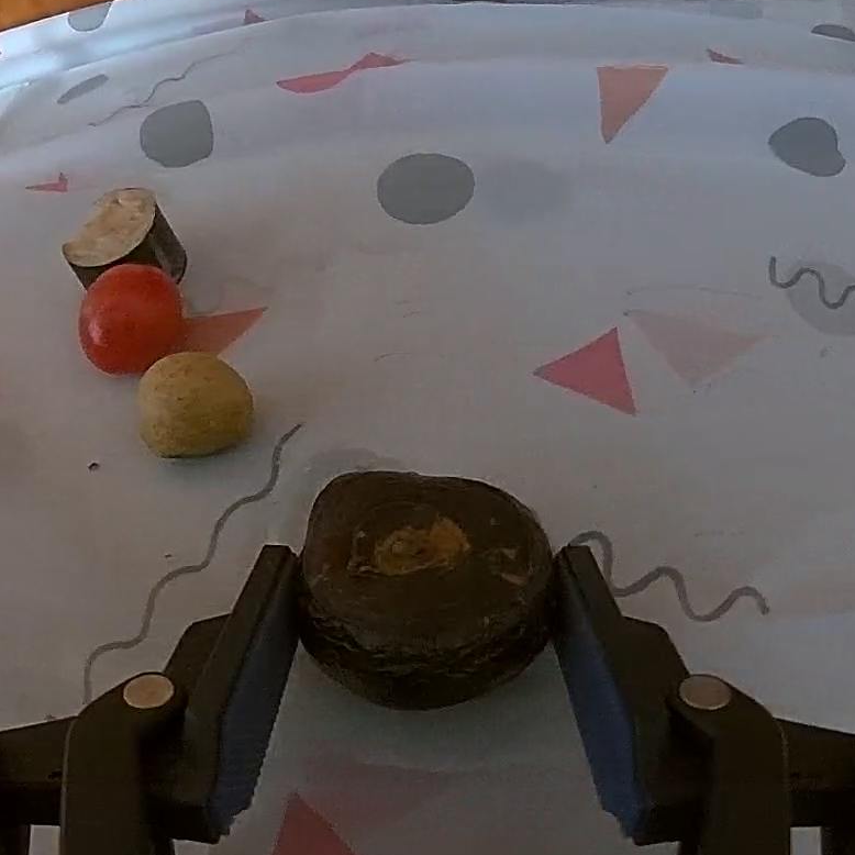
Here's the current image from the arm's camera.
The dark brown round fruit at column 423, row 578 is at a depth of 103 millimeters.
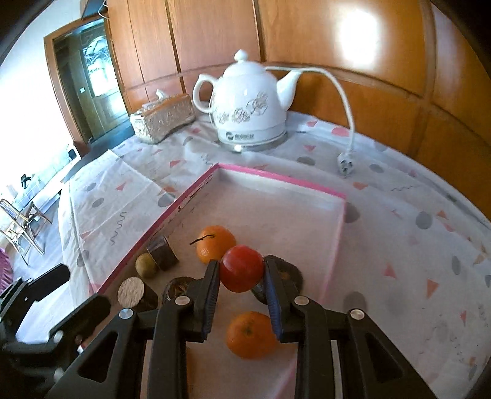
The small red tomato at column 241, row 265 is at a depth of 111 millimeters.
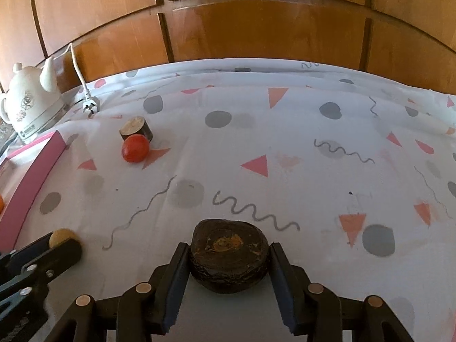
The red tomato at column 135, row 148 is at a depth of 188 millimeters.
